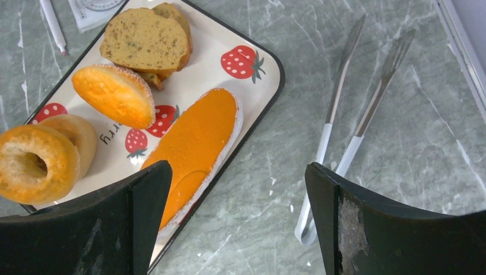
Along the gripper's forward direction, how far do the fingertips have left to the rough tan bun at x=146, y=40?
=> about 20.7 cm
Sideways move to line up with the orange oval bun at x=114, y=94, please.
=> left: 15.0 cm
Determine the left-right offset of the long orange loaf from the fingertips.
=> left: 5.4 cm
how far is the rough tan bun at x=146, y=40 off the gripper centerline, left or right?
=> left: 12.1 cm
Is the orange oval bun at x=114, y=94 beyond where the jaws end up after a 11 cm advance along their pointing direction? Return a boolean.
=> true
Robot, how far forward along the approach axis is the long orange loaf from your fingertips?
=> about 9.8 cm
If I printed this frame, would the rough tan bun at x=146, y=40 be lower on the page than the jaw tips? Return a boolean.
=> false
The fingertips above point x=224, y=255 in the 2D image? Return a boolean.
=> true
